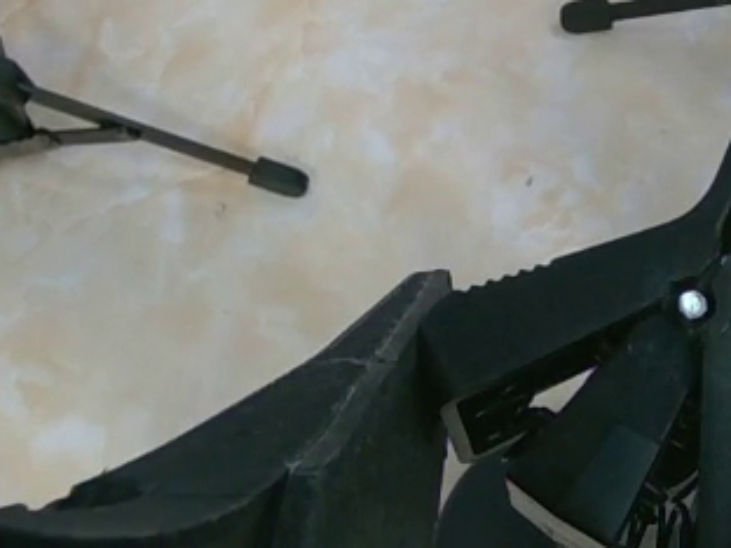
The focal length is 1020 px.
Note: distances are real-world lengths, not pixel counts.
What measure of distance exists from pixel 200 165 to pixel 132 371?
8.5 centimetres

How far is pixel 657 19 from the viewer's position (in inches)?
16.47

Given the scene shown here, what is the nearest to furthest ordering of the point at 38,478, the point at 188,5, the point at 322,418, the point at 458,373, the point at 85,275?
the point at 322,418
the point at 458,373
the point at 38,478
the point at 85,275
the point at 188,5

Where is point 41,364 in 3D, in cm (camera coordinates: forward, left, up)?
(40.7, 11.3, -3.1)

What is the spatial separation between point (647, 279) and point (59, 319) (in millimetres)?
331

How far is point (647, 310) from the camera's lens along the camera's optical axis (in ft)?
0.369

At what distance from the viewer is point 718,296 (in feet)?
0.363

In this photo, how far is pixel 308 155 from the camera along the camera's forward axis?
42.2cm

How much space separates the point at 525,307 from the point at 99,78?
0.369 m

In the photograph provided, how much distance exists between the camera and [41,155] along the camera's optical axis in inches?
17.47

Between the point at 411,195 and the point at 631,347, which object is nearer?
the point at 631,347

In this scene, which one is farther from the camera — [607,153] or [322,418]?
[607,153]

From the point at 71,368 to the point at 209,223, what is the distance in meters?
0.071

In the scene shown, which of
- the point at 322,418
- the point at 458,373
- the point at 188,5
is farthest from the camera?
the point at 188,5

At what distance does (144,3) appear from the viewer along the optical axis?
0.466 metres

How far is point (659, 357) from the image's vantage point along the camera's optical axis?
0.364 ft

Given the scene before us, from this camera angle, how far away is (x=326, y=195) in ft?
1.357

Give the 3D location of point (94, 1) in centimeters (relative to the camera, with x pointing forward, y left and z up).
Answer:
(47.0, 11.5, 12.0)

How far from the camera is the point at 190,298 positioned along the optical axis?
406 mm

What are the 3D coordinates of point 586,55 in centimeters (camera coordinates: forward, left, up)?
(41.8, -9.3, 9.3)

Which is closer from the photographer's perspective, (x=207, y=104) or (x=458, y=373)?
(x=458, y=373)
